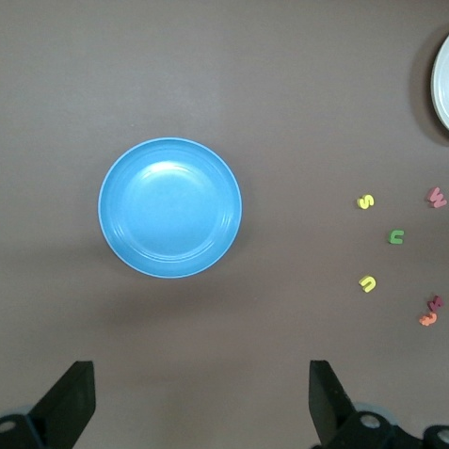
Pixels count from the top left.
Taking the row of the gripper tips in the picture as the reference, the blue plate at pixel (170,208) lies above it.
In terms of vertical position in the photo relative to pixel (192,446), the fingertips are further up.
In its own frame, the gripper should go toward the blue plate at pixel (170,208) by 7.0 cm to the left and 6.2 cm up.
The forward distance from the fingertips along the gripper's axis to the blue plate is 36.8 cm.
